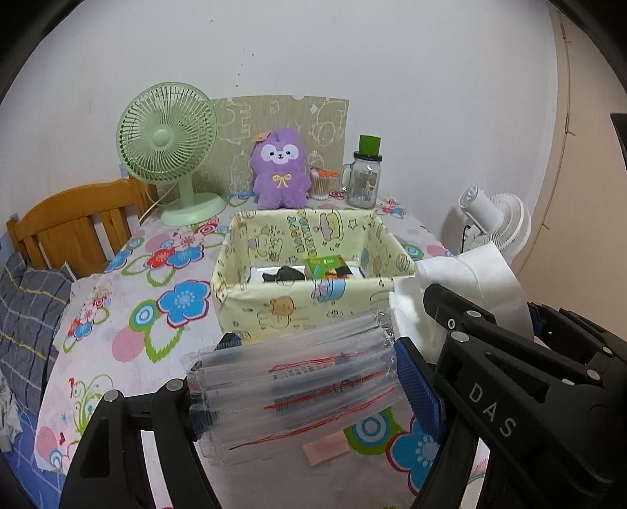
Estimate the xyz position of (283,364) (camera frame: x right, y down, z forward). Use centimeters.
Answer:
(-1.2, 3.5, 8.8)

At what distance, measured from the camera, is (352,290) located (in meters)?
0.203

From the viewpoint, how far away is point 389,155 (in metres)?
0.650

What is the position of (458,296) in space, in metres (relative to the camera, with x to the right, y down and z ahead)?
(0.072, 0.012, 0.106)

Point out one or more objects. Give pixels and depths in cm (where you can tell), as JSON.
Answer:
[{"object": "green box", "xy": [324, 265], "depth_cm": 32.2}, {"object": "clear packet", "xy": [292, 386]}]

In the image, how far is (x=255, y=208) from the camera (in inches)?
22.06

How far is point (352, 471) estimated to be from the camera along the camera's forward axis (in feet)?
0.503

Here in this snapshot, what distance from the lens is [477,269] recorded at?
0.115 m

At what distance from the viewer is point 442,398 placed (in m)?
0.061

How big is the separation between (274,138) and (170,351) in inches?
21.00

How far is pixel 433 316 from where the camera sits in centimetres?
11.9

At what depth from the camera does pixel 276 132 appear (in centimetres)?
54.5

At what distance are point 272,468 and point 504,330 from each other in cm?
19.9

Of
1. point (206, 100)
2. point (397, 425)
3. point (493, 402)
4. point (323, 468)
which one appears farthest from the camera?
point (206, 100)

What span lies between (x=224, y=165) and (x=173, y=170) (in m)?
0.231

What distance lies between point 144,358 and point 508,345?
0.324m

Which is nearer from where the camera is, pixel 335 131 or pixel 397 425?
pixel 397 425

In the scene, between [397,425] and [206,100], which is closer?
[397,425]
